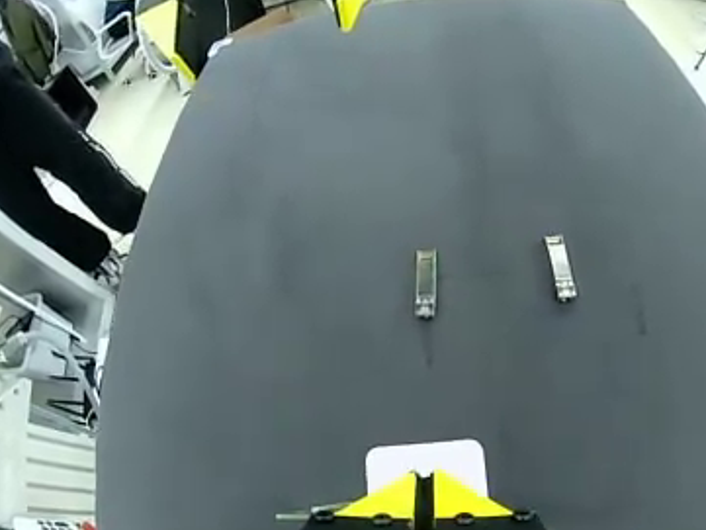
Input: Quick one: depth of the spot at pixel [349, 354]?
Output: Depth: 0.302 m.
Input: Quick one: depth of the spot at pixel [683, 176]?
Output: Depth: 0.293 m.
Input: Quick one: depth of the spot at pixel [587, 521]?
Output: Depth: 0.196 m.
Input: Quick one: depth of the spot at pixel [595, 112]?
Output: Depth: 0.355 m.
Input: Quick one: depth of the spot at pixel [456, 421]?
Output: Depth: 0.257 m.
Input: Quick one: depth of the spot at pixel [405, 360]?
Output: Depth: 0.288 m.
